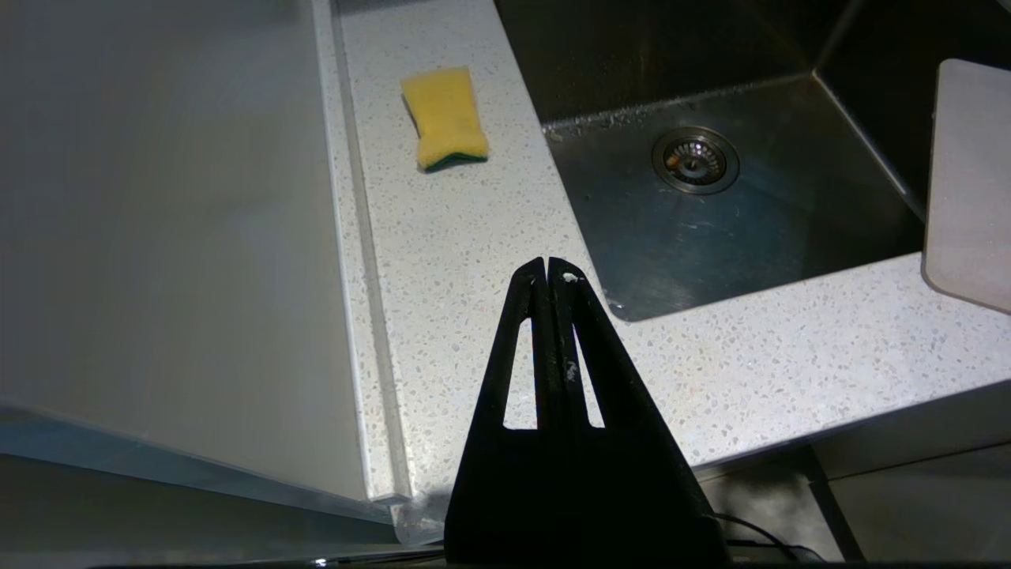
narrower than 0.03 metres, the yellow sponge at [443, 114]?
nope
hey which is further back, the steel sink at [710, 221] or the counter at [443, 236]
steel sink
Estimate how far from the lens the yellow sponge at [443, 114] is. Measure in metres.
0.416
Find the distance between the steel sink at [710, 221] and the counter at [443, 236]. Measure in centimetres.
41.3
